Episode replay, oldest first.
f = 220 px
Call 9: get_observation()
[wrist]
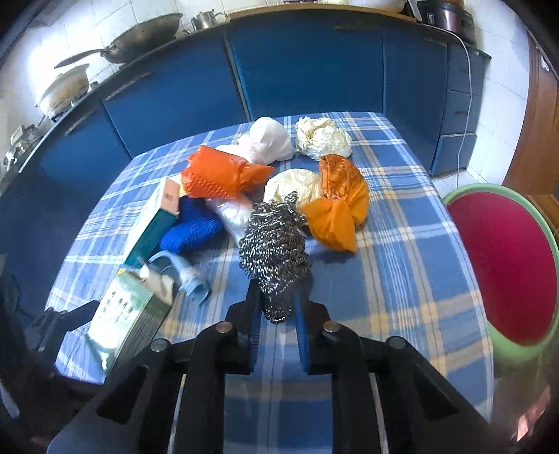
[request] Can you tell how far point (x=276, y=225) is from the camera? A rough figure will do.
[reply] The range from the camera to point (x=276, y=225) is 120 millimeters.
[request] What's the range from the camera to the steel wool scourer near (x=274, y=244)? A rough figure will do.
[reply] In camera coordinates, the steel wool scourer near (x=274, y=244) has a depth of 115 millimeters.
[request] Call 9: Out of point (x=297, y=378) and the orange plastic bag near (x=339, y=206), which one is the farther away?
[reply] Out of point (x=297, y=378) and the orange plastic bag near (x=339, y=206), the one further from the camera is the orange plastic bag near (x=339, y=206).
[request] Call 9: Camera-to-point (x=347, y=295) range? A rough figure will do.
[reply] The camera is separated from point (x=347, y=295) by 127 millimeters.
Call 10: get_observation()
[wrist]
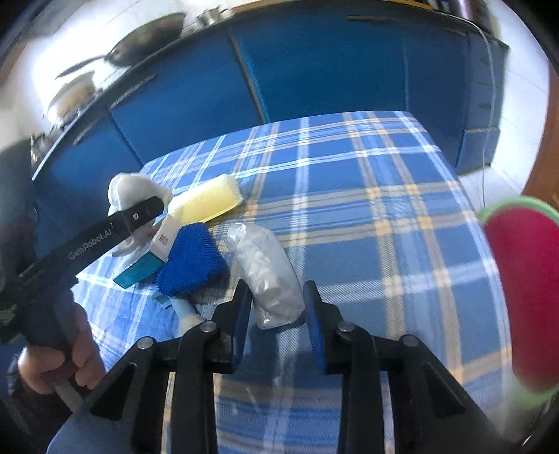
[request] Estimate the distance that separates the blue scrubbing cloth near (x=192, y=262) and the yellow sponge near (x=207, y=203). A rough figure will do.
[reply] The distance separating the blue scrubbing cloth near (x=192, y=262) and the yellow sponge near (x=207, y=203) is roughly 71 millimeters.
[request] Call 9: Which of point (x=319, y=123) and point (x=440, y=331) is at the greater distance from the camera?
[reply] From the camera's viewpoint, the farther of point (x=319, y=123) and point (x=440, y=331) is point (x=319, y=123).
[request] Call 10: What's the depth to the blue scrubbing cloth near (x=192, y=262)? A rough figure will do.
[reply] Measured from the camera, the blue scrubbing cloth near (x=192, y=262) is 141 millimeters away.
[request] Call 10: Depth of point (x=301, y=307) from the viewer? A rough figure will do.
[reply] The camera is separated from point (x=301, y=307) by 115 millimeters.
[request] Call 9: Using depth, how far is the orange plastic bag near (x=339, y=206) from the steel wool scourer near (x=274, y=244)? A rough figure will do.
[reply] The distance from the orange plastic bag near (x=339, y=206) to the steel wool scourer near (x=274, y=244) is 48 millimeters.
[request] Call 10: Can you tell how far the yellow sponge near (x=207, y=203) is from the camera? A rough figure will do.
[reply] Measured from the camera, the yellow sponge near (x=207, y=203) is 192 millimeters away.
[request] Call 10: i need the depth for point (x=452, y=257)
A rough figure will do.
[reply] The estimated depth of point (x=452, y=257) from the camera is 109 millimeters.
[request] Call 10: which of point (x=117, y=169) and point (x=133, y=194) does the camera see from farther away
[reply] Between point (x=117, y=169) and point (x=133, y=194), the more distant from the lens is point (x=117, y=169).
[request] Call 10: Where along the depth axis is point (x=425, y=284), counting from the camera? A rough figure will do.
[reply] The z-distance from the camera to point (x=425, y=284) is 108 millimeters.
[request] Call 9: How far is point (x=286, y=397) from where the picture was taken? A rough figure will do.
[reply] Measured from the camera, point (x=286, y=397) is 95 millimeters away.
